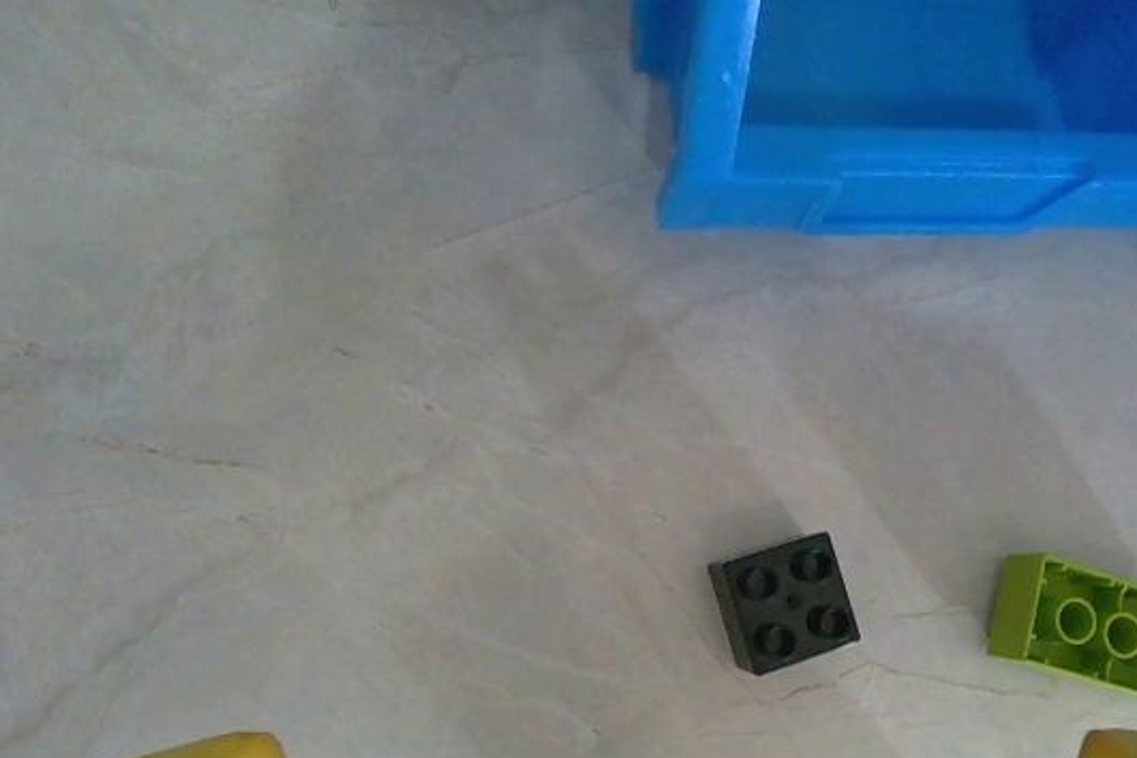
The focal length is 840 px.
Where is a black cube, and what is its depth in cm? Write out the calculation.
Pixel: (784, 602)
Edges: (725, 623), (844, 587)
Span in the image = √((844 − 725)² + (623 − 587)²) = 124 px
Physical span ≈ 3.4 cm
Depth = focal length × physical span / span in the image = 840 × 3.4 / 124 = 23.0 cm
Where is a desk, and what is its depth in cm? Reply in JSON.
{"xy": [322, 373], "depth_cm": 22.9}
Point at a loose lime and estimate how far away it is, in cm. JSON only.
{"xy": [1108, 630], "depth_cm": 25.1}
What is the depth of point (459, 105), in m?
0.246
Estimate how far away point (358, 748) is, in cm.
21.8
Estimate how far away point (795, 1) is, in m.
0.270
